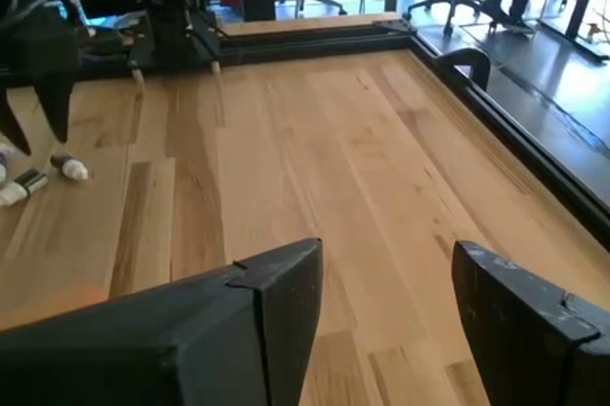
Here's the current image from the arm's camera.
<question>What's the along-axis gap between the gripper tips and the bottle located at column 32, row 181?</question>
<answer>0.284 m</answer>
<question>Is the bottle located at column 32, row 181 positioned to the left or right of the gripper in this frame?</question>
<answer>Left</answer>
